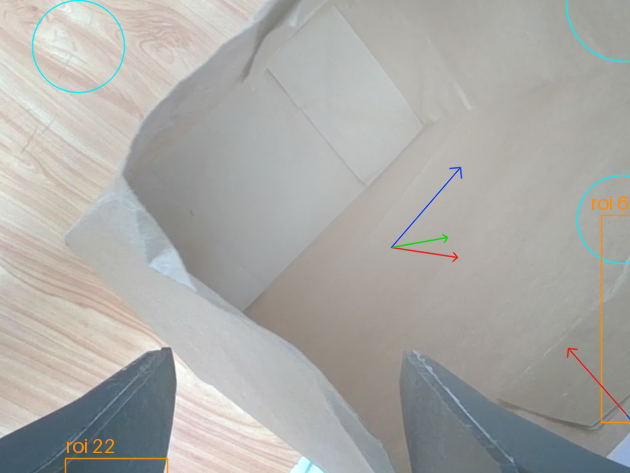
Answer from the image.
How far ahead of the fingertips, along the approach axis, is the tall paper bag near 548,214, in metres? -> Roughly 0.115 m ahead of the tips.
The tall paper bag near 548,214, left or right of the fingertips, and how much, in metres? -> 0.112 m right or so.
